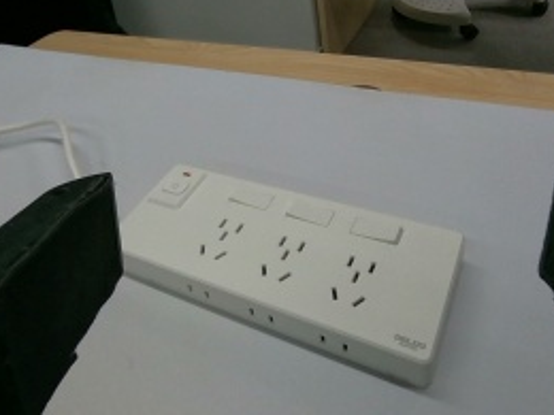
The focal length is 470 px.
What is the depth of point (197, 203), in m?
0.319
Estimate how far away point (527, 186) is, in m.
0.322
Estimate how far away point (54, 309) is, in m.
0.068
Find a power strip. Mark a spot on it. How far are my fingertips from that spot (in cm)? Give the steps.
Where the fingertips would meet: at (323, 186), depth ≈ 11.2 cm
Power strip: at (329, 271), depth ≈ 26.1 cm
Forward = object depth − fingertip depth = 26.1 − 11.2 = 14.9 cm
Right of the fingertips ≈ 1.5 cm
Down from the fingertips ≈ 5.7 cm
Distance = √(forward² + right² + down²) = √(14.9² + 1.5² + 5.7²) = 16.0 cm
